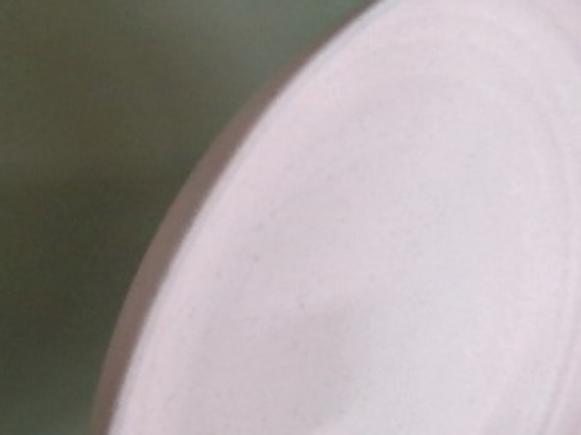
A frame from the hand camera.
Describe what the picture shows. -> A close-up of a pale, pinkish-white rounded object, like a plate, with a darker brownish edge against a dark greenish background.
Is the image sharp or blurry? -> The image is blurry and grainy, with little fine detail.
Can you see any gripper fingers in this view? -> No, none are visible.
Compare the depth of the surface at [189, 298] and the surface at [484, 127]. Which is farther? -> The surface at [484, 127]
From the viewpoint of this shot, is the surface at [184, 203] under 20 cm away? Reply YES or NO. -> YES
